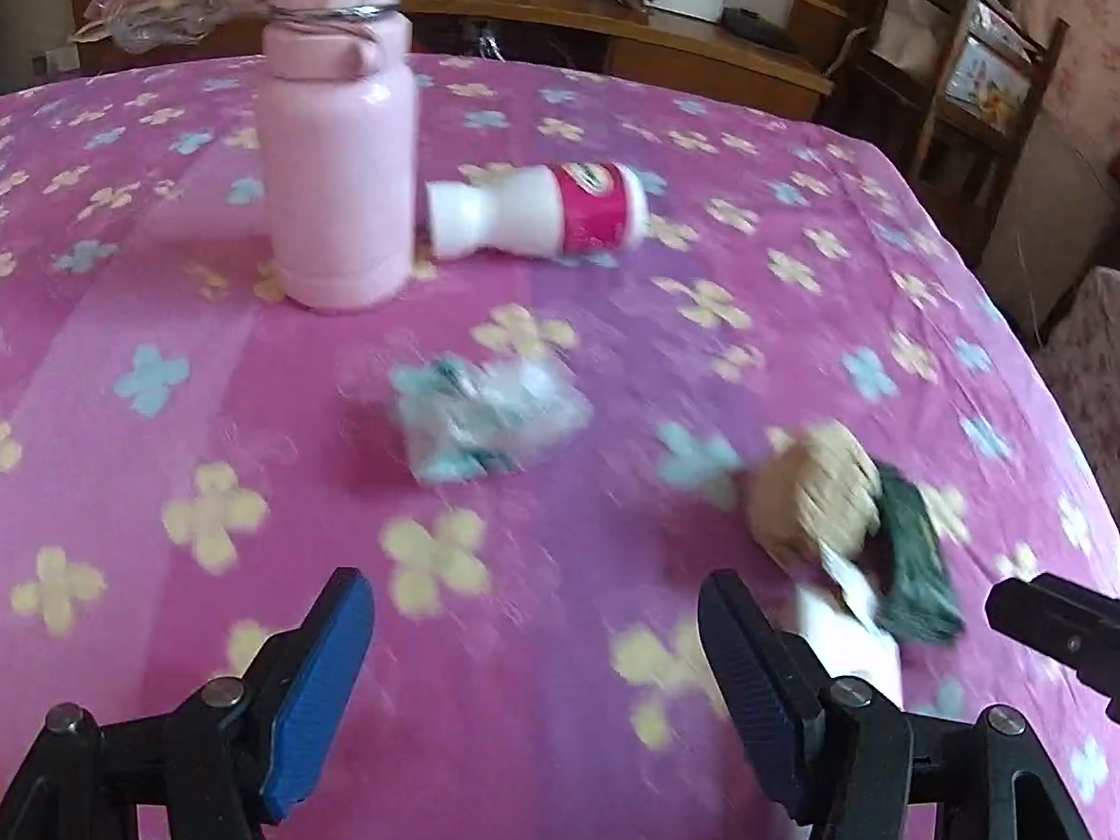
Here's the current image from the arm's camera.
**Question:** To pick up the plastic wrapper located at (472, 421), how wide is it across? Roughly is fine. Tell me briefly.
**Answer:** Somewhere near 0.04 m.

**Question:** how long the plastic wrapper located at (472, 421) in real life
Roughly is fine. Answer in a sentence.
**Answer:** I'd put the plastic wrapper located at (472, 421) at 0.06 m.

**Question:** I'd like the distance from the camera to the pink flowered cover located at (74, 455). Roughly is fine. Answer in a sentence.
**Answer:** I'd estimate 0.18 m.

